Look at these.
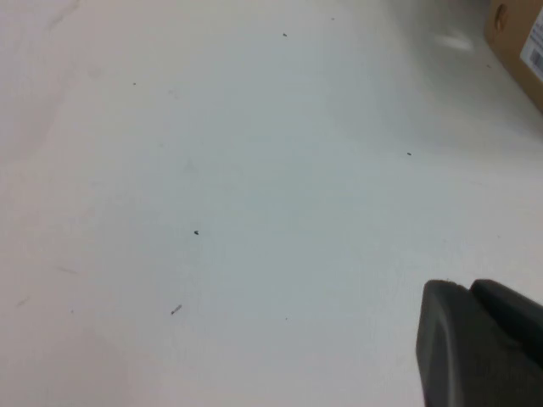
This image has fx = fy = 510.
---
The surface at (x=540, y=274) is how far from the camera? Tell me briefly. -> Approximately 299 mm.
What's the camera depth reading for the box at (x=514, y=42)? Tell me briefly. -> It's about 473 mm away.
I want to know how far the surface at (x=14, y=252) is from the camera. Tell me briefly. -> Close to 266 mm.
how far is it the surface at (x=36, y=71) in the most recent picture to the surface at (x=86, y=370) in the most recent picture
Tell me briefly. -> Somewhere around 251 mm.
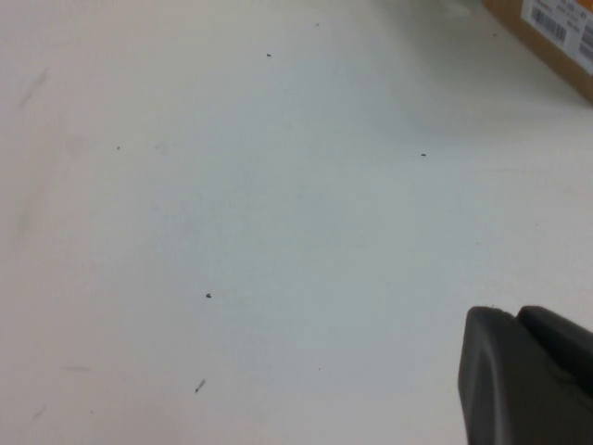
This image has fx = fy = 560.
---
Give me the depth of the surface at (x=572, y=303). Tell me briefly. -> Maybe 274 mm.
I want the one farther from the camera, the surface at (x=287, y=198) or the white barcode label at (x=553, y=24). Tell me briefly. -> The white barcode label at (x=553, y=24).
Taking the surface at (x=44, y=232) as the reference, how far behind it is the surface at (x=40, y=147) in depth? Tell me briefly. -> 63 mm, approximately.
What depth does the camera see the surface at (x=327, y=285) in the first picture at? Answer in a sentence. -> The surface at (x=327, y=285) in the first picture sits about 274 mm away.
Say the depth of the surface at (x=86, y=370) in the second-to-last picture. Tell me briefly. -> That's 225 mm.
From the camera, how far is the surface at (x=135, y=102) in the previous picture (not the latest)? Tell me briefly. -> 371 mm from the camera.
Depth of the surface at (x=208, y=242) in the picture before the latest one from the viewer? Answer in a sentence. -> The camera is 286 mm from the surface at (x=208, y=242) in the picture before the latest one.
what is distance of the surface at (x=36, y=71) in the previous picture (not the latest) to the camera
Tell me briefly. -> Around 382 mm.
